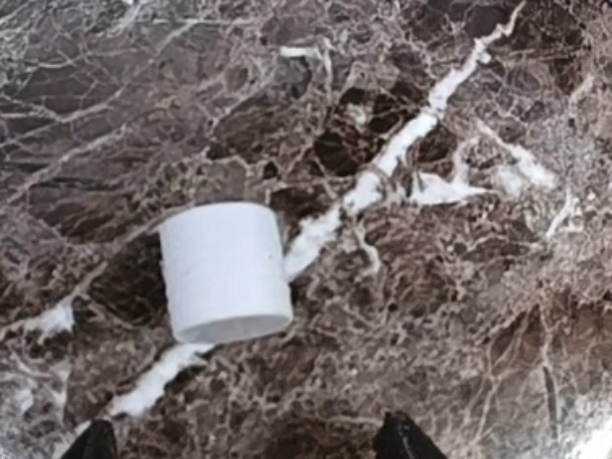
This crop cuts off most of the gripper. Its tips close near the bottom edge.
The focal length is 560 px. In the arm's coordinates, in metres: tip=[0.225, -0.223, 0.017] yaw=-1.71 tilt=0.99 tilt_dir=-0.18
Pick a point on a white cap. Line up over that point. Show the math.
White cap: pixel (227, 288)
Spot straight below the gripper: (248, 445)
Error right in the picture ≈ -0.005 m
Error up in the picture ≈ 0.028 m
Picture right, in the arm's axes = (cos(yaw), sin(yaw)) = (cos(-1.71), sin(-1.71)) = (-0.139, -0.990)
Picture up, in the arm's axes = (-sin(yaw), cos(yaw)) = (0.990, -0.139)
Move = error right · picture right + error up · picture up = -0.005 · (-0.139, -0.990) + 0.028 · (0.990, -0.139) = (0.028, 0.001) m
New position = tip + move = (0.225, -0.223) + (0.028, 0.001) = (0.253, -0.222) m
Length of the move = √(0.028² + 0.001²) = 0.028 m
Already lined up (within 0.02 m)? 0.028 ≥ 0.02, so no
